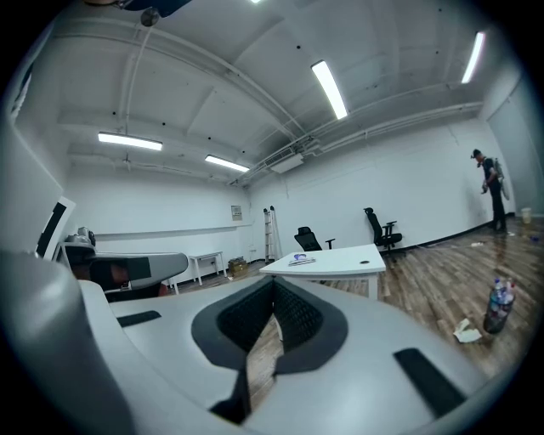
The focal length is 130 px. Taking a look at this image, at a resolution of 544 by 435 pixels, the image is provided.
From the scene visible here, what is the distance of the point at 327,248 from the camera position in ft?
10.392

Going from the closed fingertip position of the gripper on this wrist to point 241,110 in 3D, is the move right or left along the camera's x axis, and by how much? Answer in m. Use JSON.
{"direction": "left", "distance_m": 0.611}

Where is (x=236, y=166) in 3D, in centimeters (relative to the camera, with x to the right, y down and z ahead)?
(-89.5, -121.2, 297.8)

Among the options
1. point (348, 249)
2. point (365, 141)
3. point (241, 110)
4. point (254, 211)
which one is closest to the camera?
point (348, 249)

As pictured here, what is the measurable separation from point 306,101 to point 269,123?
941mm

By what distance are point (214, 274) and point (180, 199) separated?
2362 mm

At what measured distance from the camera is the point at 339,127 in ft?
7.888

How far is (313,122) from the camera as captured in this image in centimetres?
277.8

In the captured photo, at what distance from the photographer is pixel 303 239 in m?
2.651

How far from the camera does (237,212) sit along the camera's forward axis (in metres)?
4.507

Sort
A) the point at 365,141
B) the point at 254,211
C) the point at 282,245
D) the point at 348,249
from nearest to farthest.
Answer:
the point at 348,249, the point at 365,141, the point at 282,245, the point at 254,211

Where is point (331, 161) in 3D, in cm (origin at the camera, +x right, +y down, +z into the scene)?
(152.6, -144.4, 309.4)

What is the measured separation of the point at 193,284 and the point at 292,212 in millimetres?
3370

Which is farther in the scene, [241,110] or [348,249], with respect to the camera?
[241,110]

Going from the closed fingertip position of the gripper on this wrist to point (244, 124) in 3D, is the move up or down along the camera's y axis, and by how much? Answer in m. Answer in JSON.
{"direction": "up", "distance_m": 2.056}

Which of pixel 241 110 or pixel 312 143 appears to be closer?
pixel 241 110

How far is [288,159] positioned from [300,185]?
0.875m

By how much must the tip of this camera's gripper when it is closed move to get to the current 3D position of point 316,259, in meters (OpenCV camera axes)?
(0.365, 0.312, 0.898)

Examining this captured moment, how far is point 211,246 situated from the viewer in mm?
3564

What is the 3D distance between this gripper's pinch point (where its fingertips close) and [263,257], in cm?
463.9

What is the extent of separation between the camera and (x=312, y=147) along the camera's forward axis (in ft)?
9.226

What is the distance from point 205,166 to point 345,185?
3.856m

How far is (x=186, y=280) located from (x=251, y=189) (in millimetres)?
3771

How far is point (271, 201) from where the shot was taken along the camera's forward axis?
4.332 metres

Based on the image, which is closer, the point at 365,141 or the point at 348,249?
the point at 348,249

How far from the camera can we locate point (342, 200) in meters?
2.952

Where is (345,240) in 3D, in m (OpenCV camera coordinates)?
(1.782, 0.627, 2.910)
